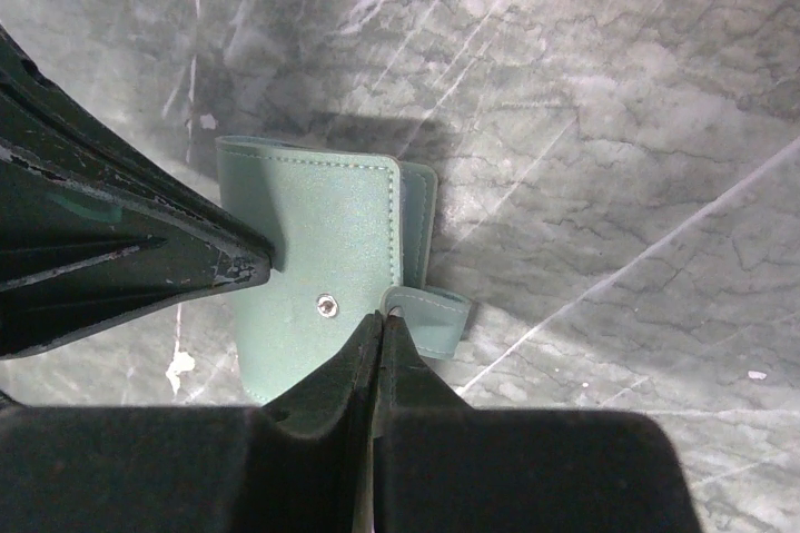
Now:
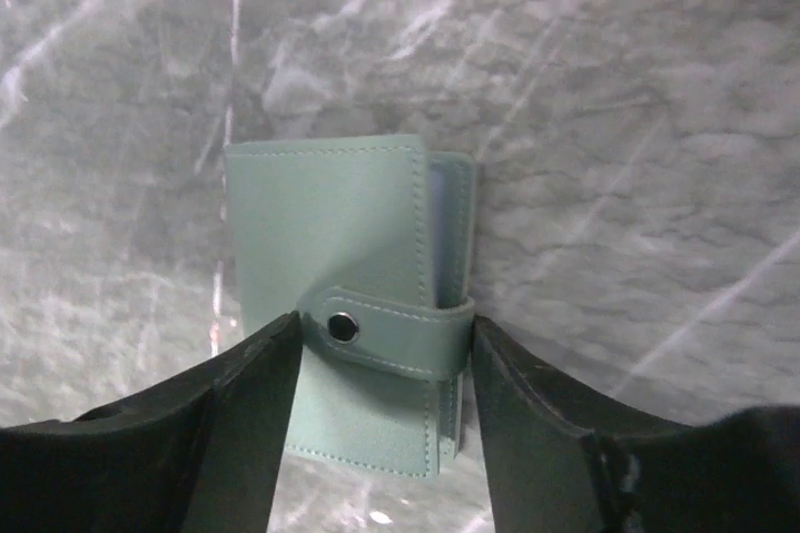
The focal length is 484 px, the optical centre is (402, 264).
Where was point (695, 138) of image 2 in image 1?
[595, 143]
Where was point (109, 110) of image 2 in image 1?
[81, 45]
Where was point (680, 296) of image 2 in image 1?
[570, 276]
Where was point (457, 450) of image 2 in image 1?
hidden
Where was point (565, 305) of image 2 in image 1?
[477, 273]
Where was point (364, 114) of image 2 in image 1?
[314, 82]
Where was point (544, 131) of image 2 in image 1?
[470, 119]
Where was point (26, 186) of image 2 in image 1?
hidden
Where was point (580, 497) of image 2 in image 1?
on the gripper
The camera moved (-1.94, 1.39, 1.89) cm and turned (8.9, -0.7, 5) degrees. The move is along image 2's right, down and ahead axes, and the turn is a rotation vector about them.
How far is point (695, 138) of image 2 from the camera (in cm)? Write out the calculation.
Same point in image 1: (595, 143)
Lens distortion: small
Without the rotation = (595, 143) rotated by (-8.9, 0.7, -5) degrees = (588, 204)
Shift in x = 588 - 695 = -107 px
Pixels from centre = 588 - 402 = 186 px
Depth = (focal length × move right - pixels from centre × move ahead) / shift = (484 × (-1.94) - 186 × 1.89) / (-107) = (-938.96 - 351.54) / (-107) = -1290.5 / (-107) = 12.1 cm
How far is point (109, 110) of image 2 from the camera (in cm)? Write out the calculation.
Same point in image 1: (81, 45)
Lens distortion: small
Without the rotation = (81, 45) rotated by (-8.9, 0.7, -5) degrees = (92, 158)
Shift in y = 158 - 110 = 48 px
Pixels from centre = 158 - 264 = -106 px
Depth = (focal length × move down - pixels from centre × move ahead) / shift = (484 × 1.39 - (-106) × 1.89) / 48 = (672.76 - (-200.34)) / 48 = 873.1 / 48 = 18.2 cm
